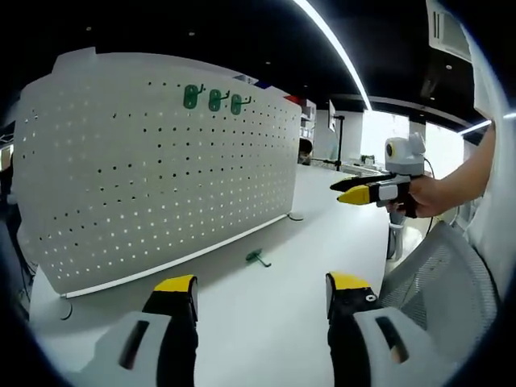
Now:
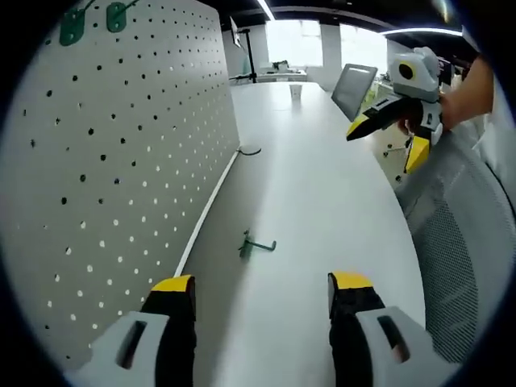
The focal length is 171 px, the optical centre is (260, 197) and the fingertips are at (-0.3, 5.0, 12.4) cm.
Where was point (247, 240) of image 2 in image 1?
[256, 255]
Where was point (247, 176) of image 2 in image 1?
[280, 230]
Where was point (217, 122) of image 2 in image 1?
[272, 189]
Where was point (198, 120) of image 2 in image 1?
[258, 182]
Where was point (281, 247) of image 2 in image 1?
[275, 268]
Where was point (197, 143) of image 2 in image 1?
[254, 194]
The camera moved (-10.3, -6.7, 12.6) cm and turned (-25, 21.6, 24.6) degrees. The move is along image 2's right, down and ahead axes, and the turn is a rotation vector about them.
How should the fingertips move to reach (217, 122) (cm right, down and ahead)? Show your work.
Same point in image 1: (272, 189)
Lens distortion: too large to triangulate
Depth by eye ≈ 29.6 cm
Right of the camera ≈ -8.2 cm
Down from the camera ≈ -14.1 cm
Offset = (right, down, depth) − fingertips = (-8.2, -14.1, 29.6) − (-0.3, 5.0, 12.4) = (-7.9, -19.1, 17.2) cm
If I closed now, would that point be between the fingertips? no
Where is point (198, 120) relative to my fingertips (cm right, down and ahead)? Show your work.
Same point in image 1: (258, 182)
Lens distortion: too large to triangulate
Depth by eye ≈ 23.4 cm
Right of the camera ≈ -9.6 cm
Down from the camera ≈ -11.9 cm
Offset = (right, down, depth) − fingertips = (-9.6, -11.9, 23.4) − (-0.3, 5.0, 12.4) = (-9.3, -16.9, 11.0) cm
If I closed now, would that point be between the fingertips? no
